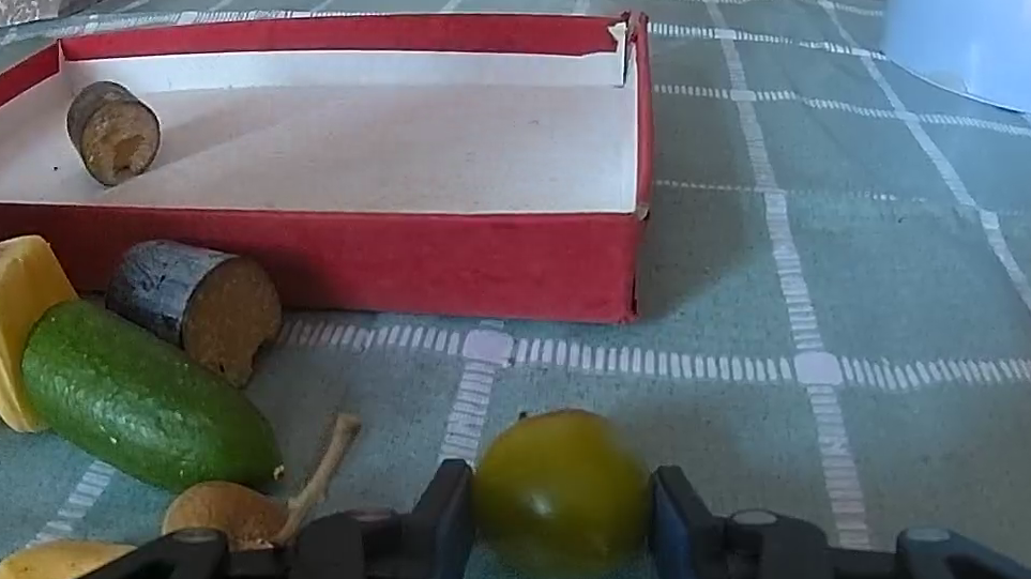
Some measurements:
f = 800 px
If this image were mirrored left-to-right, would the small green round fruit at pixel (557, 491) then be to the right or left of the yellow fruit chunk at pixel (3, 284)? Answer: left
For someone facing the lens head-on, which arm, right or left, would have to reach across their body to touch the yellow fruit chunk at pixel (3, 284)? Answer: left
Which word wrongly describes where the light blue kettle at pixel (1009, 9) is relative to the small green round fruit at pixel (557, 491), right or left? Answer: left
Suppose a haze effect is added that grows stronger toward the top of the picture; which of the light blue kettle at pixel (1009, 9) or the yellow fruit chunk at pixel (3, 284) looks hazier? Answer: the light blue kettle
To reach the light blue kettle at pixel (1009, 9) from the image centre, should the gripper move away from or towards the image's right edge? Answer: towards
